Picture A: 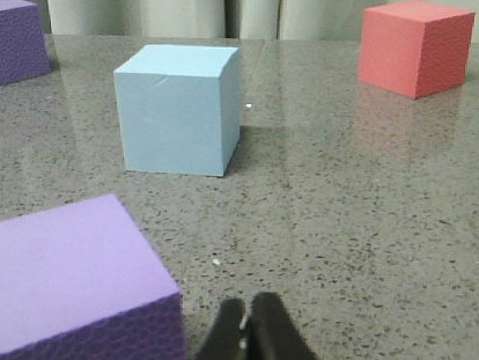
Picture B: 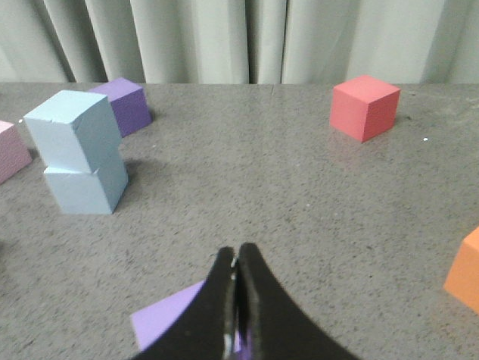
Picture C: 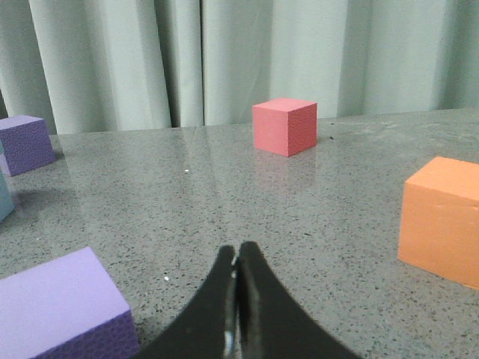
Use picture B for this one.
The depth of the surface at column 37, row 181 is 482 mm.
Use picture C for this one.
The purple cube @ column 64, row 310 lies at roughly 153 mm from the camera.
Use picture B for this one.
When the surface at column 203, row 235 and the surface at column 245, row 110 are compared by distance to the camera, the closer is the surface at column 203, row 235.
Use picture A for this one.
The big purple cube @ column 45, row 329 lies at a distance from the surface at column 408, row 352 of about 133 mm.
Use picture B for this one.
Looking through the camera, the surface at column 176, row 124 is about 571 mm away.
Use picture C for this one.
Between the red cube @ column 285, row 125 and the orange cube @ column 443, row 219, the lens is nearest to the orange cube.
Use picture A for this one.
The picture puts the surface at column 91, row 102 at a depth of 448 mm.
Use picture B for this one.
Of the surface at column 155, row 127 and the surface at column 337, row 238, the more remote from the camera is the surface at column 155, row 127.
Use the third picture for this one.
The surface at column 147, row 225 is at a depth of 332 mm.
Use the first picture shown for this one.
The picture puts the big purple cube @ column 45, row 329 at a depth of 136 mm.
